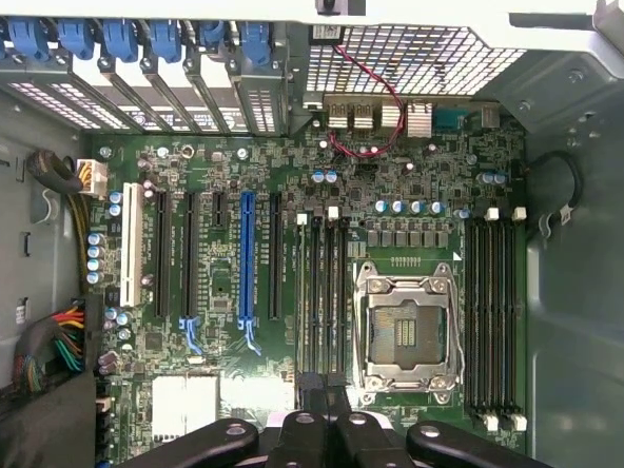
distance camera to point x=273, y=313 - 30.0 cm.
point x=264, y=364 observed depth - 30.1 cm.
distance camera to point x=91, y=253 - 28.9 cm.
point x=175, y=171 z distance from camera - 30.3 cm.
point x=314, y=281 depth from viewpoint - 30.3 cm.
